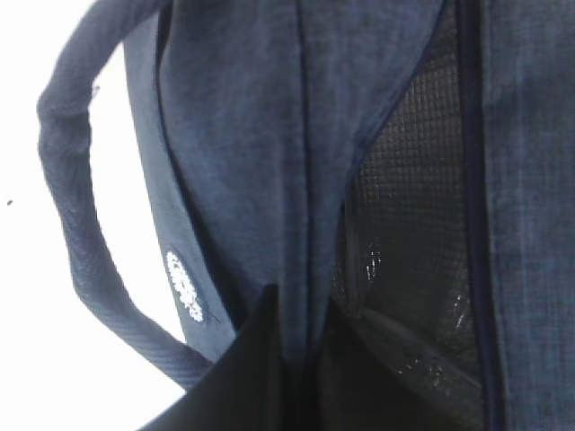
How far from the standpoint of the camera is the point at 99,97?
275mm

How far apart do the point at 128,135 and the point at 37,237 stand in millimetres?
86

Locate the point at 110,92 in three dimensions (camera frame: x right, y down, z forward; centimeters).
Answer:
(-10.9, -6.7, 27.6)

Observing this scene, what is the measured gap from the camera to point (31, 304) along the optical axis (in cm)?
28.6

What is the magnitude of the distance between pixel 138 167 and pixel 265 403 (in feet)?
0.79

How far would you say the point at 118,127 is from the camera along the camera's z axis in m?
0.28

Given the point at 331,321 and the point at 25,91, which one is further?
the point at 25,91

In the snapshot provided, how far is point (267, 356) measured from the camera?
0.271ft

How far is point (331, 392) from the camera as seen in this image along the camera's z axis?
7.1cm

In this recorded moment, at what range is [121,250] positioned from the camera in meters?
0.29

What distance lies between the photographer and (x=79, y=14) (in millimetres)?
268

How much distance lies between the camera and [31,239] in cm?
28.1

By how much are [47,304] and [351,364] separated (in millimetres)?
268

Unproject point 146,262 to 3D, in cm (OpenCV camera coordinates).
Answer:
(-9.3, 4.1, 29.3)

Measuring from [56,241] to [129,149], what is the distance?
0.07 m

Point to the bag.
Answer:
[243, 135]

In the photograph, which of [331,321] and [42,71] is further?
[42,71]

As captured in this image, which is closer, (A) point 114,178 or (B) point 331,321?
(B) point 331,321
